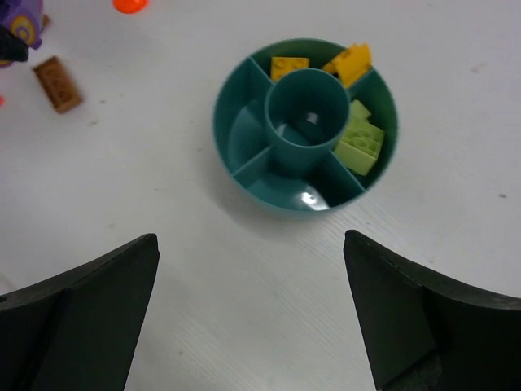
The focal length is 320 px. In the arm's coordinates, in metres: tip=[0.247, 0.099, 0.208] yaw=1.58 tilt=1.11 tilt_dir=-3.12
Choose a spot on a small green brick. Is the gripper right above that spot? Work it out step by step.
Small green brick: at (359, 148)
Spot straight below the gripper: (264, 258)
Gap right in the image ≈ 0.080 m
Gap up in the image ≈ 0.081 m
Image right, in the arm's axes = (cos(yaw), sin(yaw)) = (cos(1.58), sin(1.58)) = (-0.009, 1.000)
Image up, in the arm's axes = (-sin(yaw), cos(yaw)) = (-1.000, -0.009)
Move = gap right × image right + gap up × image up = 0.080 × (-0.009, 1.000) + 0.081 × (-1.000, -0.009) = (-0.082, 0.079) m
New position = tip + move = (0.247, 0.099) + (-0.082, 0.079) = (0.165, 0.178) m
Length of the move = √((-0.082)² + 0.079²) = 0.114 m
Lined up (within 0.02 m)? 0.114 ≥ 0.02, so no
